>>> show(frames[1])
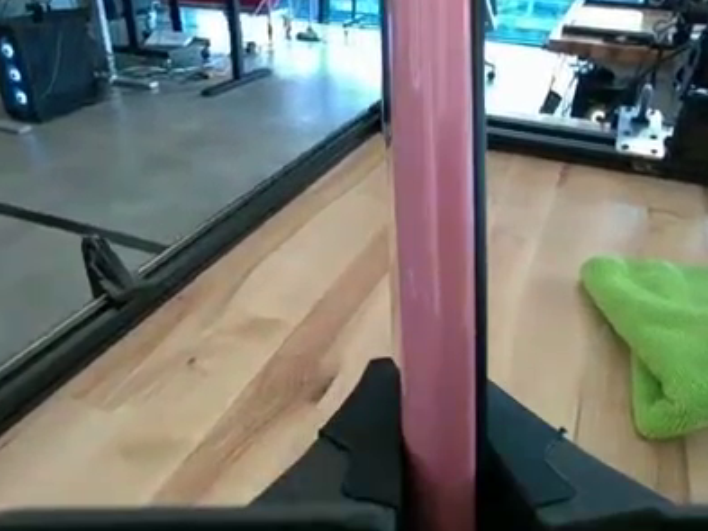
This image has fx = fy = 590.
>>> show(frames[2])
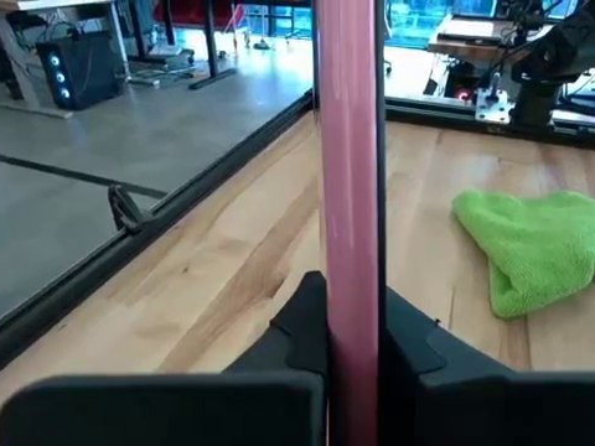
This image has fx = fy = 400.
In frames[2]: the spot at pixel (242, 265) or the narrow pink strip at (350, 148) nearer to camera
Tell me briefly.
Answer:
The narrow pink strip at (350, 148) is in front.
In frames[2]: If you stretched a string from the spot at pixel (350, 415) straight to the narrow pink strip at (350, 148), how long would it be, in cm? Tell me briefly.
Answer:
~5 centimeters
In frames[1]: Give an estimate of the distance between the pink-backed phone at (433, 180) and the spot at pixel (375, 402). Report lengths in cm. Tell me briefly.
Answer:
I get 4 centimeters.
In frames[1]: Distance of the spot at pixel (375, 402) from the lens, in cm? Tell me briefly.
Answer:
Looks like 8 centimeters.
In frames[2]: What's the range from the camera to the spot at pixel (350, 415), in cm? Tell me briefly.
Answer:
Somewhere near 7 centimeters.
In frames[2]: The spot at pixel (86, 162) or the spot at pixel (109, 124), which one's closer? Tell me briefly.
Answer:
It's the spot at pixel (86, 162).
